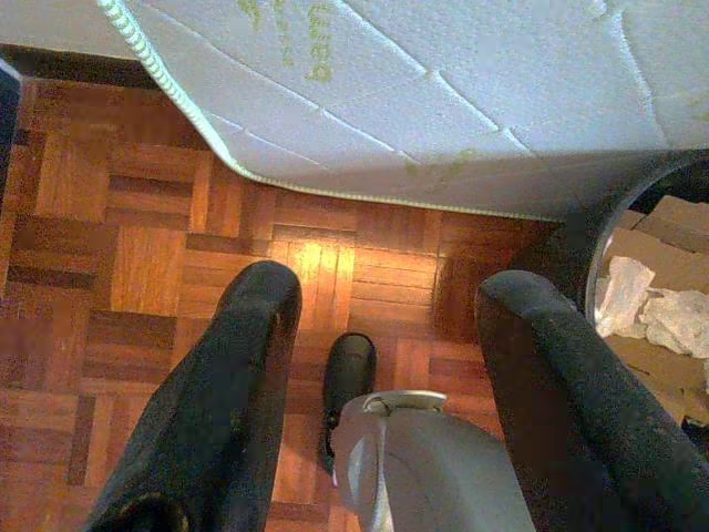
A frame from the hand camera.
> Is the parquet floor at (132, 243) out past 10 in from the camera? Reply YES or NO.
YES
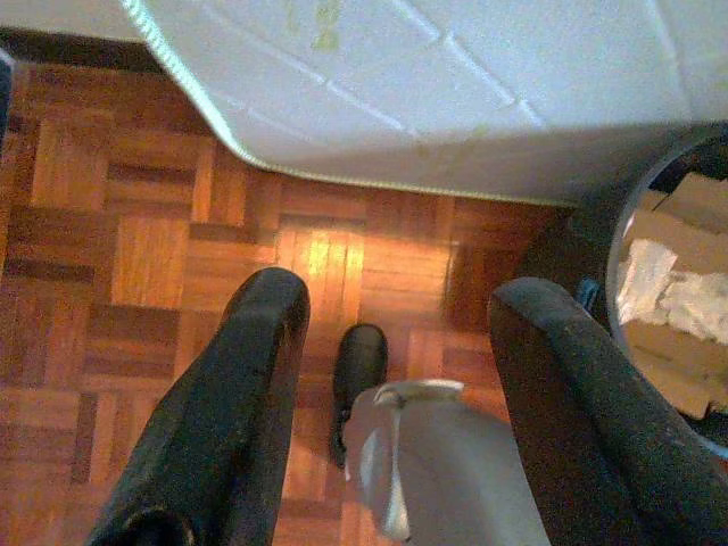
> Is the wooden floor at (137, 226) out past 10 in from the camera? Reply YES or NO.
YES
